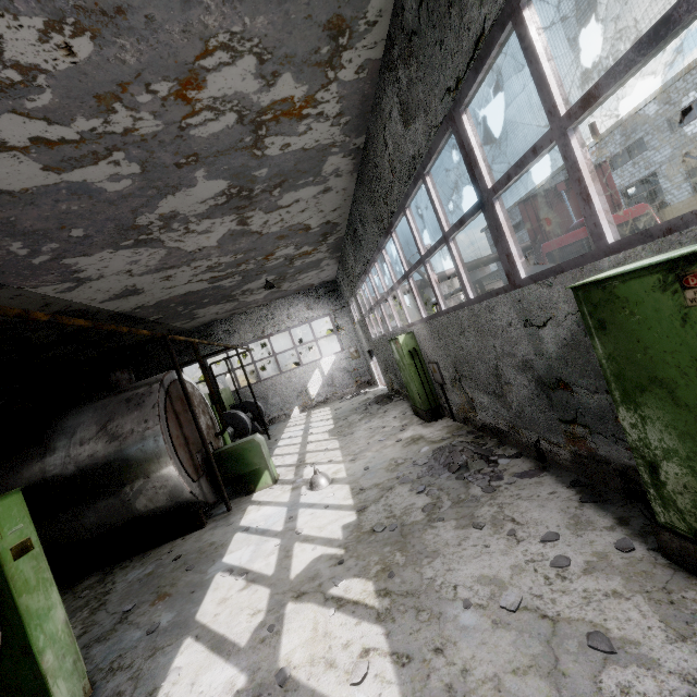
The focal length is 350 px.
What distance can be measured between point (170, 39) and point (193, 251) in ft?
21.3

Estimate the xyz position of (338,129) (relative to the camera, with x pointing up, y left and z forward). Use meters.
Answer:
(4.47, 0.21, 7.10)

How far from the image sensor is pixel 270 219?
1003 cm

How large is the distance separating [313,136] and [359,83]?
1375 millimetres

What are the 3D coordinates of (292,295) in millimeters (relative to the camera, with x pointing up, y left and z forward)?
(3209, 3407, 21172)

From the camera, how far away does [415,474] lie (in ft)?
21.4

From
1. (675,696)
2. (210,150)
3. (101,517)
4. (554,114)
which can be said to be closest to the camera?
(675,696)

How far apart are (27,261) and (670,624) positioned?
1141 centimetres

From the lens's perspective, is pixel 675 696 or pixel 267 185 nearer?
pixel 675 696

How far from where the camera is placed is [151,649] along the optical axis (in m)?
4.31

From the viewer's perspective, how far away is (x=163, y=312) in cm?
1507

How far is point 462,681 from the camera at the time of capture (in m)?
2.62

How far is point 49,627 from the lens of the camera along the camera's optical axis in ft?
12.3

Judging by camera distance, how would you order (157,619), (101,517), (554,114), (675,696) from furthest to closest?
(101,517) > (157,619) > (554,114) > (675,696)

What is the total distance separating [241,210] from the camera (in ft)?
29.3

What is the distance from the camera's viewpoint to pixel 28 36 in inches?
145

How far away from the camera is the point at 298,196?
930 cm

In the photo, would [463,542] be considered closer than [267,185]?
Yes

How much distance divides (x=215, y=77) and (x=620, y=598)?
24.4 ft

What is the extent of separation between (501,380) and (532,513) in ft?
6.96

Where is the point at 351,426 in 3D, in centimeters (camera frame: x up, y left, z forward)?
(-279, -10, 1248)

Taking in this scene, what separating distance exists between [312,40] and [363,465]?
305 inches

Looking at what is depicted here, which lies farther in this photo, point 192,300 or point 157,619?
point 192,300
